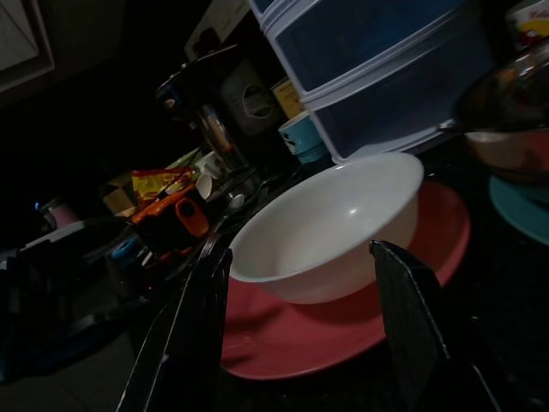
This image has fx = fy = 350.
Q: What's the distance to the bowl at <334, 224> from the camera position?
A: Around 302 millimeters.
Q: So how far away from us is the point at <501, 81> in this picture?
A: Around 237 millimeters.
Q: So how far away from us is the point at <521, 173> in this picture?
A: Around 174 millimeters.
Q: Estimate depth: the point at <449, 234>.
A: Around 211 millimeters.
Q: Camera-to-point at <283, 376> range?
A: Around 181 millimeters.
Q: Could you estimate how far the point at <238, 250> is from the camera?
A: Around 265 millimeters.
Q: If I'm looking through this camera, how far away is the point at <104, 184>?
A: Around 986 millimeters.
